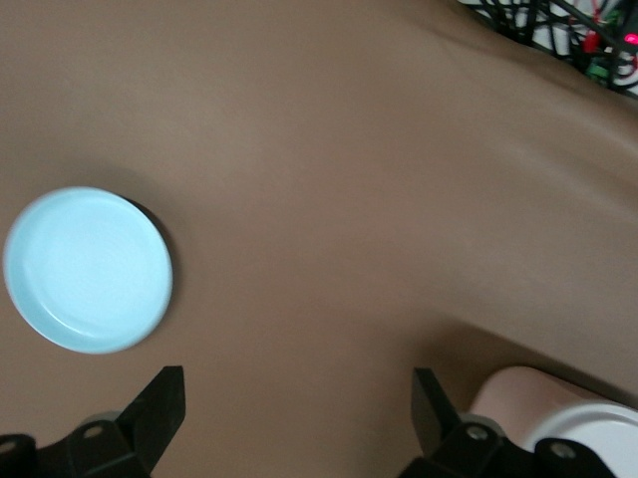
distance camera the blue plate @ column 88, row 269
Around 44.0 centimetres.
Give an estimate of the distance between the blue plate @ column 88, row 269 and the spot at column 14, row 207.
11.0 centimetres or so.
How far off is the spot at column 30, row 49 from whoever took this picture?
42.1 centimetres, roughly.
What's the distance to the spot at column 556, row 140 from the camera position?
Around 42.3 centimetres.
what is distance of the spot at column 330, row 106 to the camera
It's 42.4 centimetres away.
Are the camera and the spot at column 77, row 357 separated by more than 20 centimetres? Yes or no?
Yes
